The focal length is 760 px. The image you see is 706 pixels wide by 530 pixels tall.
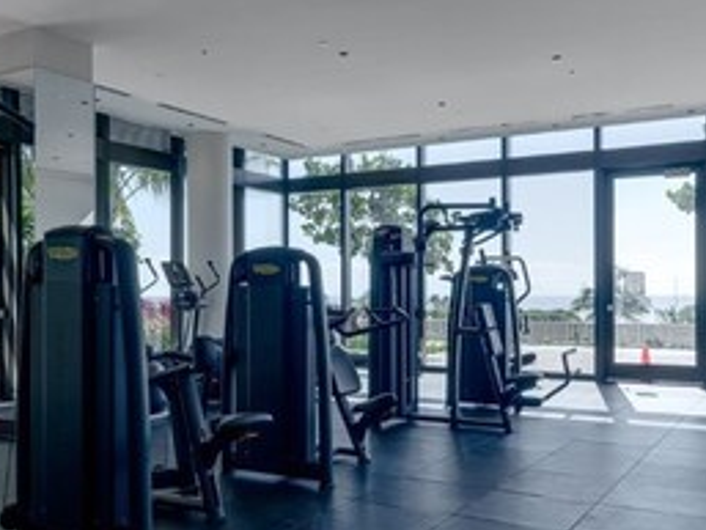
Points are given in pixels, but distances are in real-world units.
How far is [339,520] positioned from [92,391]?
146 centimetres

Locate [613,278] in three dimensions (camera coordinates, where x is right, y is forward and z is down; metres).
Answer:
(3.32, 9.61, 0.19)

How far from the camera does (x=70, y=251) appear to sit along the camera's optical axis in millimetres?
3496

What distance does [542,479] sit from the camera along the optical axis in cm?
478

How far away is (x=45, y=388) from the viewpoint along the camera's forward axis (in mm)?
3533

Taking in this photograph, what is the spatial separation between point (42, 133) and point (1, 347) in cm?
247

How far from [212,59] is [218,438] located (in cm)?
436

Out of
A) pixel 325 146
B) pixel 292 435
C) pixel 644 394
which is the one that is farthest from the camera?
pixel 325 146

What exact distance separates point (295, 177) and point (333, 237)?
1193mm

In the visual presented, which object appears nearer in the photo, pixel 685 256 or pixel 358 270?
pixel 685 256

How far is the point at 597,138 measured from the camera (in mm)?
9852

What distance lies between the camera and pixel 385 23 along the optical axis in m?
6.32

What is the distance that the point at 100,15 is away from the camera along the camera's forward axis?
6.17 metres

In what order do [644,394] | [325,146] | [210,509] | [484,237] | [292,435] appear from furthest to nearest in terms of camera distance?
[325,146]
[644,394]
[484,237]
[292,435]
[210,509]

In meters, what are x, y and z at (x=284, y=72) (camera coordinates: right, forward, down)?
(-0.70, 7.73, -1.94)

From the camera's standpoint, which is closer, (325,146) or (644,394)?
(644,394)

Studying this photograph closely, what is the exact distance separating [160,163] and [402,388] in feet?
16.9

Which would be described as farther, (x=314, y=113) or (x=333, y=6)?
(x=314, y=113)

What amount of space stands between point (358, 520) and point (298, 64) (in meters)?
4.87

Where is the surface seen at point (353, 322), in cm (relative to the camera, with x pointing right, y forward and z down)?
(0, 662, 51)

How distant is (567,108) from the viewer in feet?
29.6

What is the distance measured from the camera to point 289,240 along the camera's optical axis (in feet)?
39.9

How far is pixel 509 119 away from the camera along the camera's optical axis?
31.4 feet
